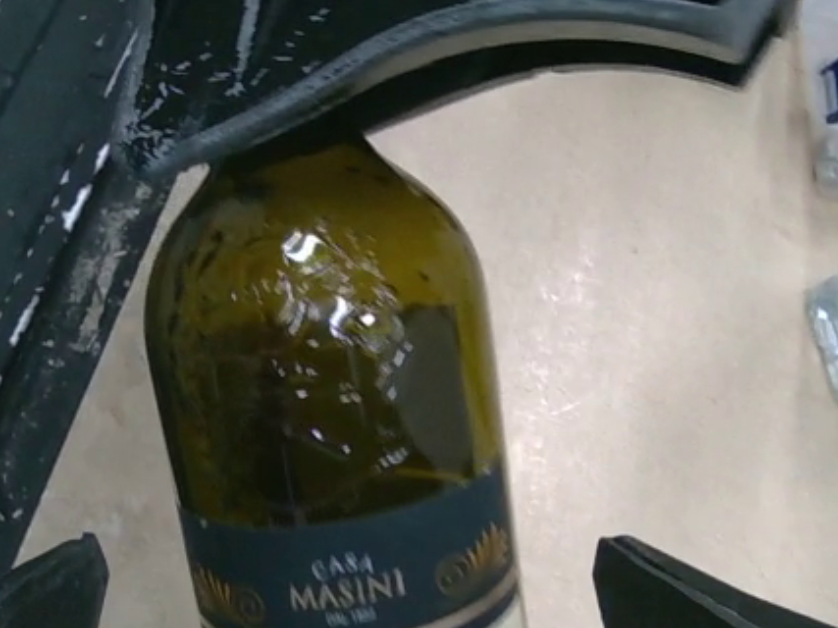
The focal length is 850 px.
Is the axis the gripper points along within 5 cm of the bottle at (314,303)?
Yes
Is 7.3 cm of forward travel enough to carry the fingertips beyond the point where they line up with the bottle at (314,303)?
Yes
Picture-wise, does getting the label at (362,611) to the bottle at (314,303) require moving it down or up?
Up
